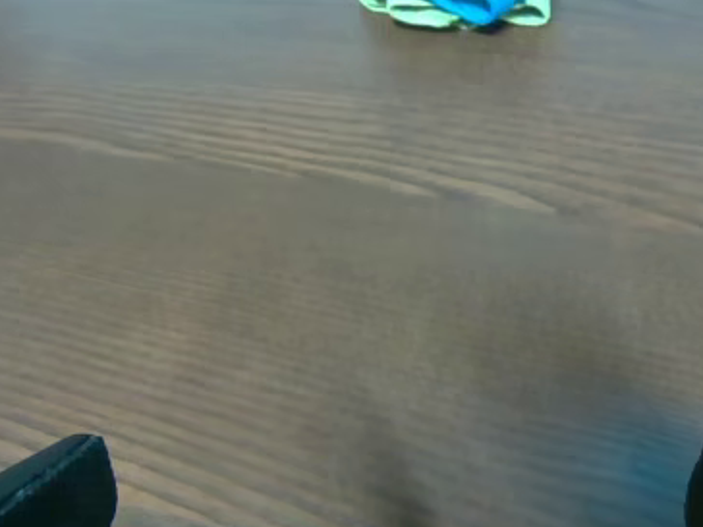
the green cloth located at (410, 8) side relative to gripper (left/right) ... right
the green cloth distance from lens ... 17 inches
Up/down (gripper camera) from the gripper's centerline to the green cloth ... up
